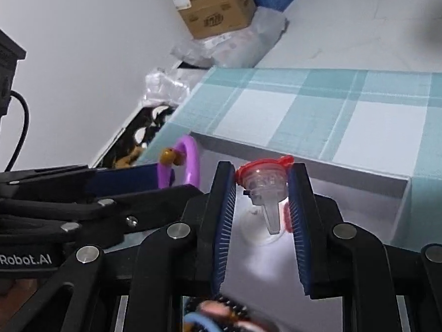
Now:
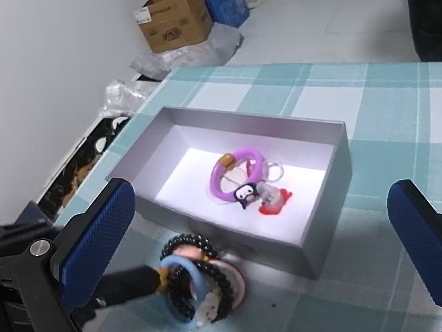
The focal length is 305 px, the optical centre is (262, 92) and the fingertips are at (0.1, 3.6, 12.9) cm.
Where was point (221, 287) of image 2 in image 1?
out of view
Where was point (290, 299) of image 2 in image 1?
out of view
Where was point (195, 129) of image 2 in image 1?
[229, 157]
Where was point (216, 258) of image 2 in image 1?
[245, 319]
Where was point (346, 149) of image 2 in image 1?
[409, 201]
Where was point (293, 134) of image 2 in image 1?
[346, 181]
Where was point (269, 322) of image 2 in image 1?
out of view
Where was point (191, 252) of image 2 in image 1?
[217, 309]
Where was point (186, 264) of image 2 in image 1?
[210, 325]
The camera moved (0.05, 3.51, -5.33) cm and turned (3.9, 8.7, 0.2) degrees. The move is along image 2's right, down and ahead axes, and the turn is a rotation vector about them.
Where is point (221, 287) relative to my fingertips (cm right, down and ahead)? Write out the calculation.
Match in image 1: out of view, so can't triangulate
Estimated depth ~ 17.1 cm
Right of the camera ~ -2.7 cm
Down from the camera ~ 13.0 cm
From the fingertips = (right, down, depth) - fingertips = (-2.7, 13.0, 17.1) - (0.1, 3.6, 12.9) = (-2.8, 9.4, 4.2) cm
Would closing now pinch that exact spot? no
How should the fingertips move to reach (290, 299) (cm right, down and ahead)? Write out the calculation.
Match in image 1: out of view, so can't triangulate
Estimated depth ~ 17.2 cm
Right of the camera ~ 1.9 cm
Down from the camera ~ 14.1 cm
From the fingertips = (right, down, depth) - fingertips = (1.9, 14.1, 17.2) - (0.1, 3.6, 12.9) = (1.8, 10.5, 4.3) cm
Would closing now pinch that exact spot? no
